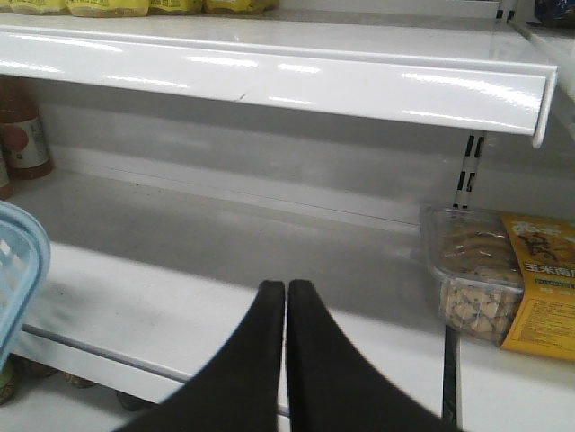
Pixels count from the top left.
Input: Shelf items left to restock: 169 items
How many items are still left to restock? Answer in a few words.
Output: 169 items
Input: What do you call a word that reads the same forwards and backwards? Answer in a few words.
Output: A palindrome
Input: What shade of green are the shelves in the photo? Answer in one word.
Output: White
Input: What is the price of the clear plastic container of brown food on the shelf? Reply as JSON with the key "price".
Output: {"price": "can't tell from the photo"}
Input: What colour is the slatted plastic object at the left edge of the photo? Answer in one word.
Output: Blue
Input: how far is it the yellow label near x=550, y=292 to pixel x=437, y=397
Answer in millimetres. Tell me briefly.
Output: 135 mm or so.
